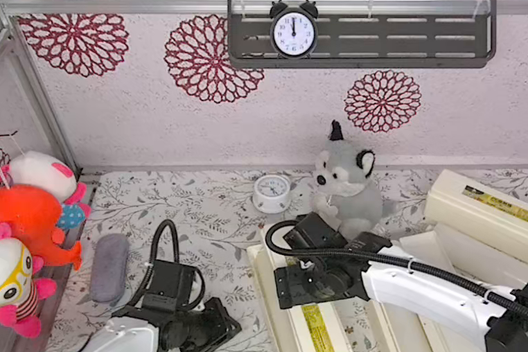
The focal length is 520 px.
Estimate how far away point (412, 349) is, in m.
0.869
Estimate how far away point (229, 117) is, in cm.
117.7
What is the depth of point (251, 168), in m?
1.259
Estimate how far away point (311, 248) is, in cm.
73.0
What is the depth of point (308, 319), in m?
0.861
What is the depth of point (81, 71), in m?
1.077
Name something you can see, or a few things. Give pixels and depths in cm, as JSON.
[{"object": "white pink plush", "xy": [40, 170], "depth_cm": 96.0}, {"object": "black alarm clock", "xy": [294, 30], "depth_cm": 91.6}, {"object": "red plush toy", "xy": [32, 215], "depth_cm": 90.2}]
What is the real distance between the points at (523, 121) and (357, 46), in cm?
48.2
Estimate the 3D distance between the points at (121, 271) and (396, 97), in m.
0.692
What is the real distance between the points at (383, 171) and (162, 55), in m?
0.566
